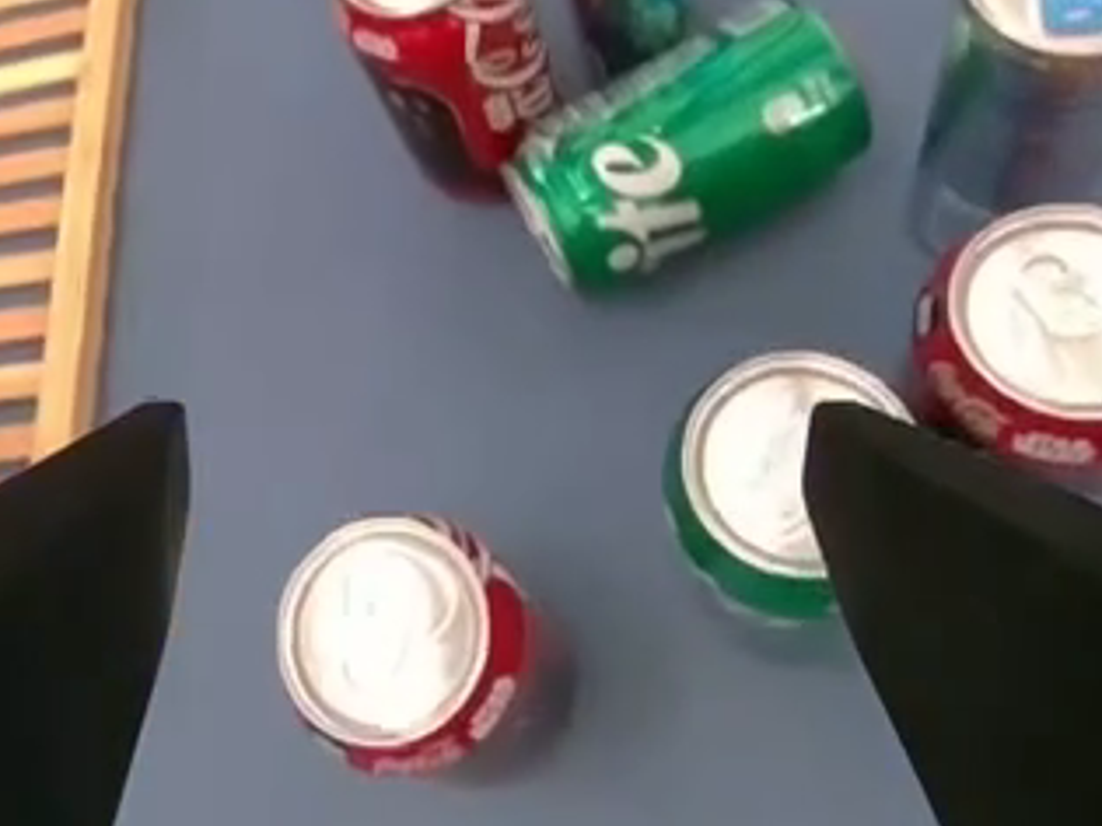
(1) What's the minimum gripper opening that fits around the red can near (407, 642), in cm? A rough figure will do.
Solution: 6 centimetres
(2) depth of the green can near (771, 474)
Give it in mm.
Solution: About 274 millimetres from the camera.
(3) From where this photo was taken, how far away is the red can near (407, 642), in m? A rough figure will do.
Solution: Estimated at 0.28 metres.
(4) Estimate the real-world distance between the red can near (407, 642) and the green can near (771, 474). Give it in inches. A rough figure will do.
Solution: Looks like 4 inches.
